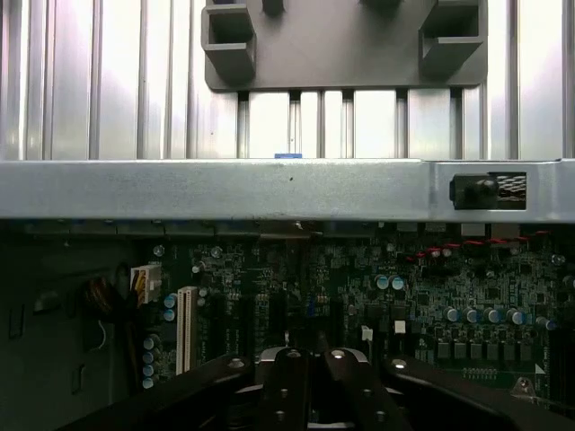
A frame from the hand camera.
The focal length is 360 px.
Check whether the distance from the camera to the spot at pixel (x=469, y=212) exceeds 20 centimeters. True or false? false
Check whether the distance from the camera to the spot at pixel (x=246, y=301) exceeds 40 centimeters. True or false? false
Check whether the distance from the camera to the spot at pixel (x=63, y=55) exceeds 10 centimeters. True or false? true
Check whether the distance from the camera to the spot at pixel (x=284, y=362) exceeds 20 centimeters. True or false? false
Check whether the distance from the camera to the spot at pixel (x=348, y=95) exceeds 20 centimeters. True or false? true
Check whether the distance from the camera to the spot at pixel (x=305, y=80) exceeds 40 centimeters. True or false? false
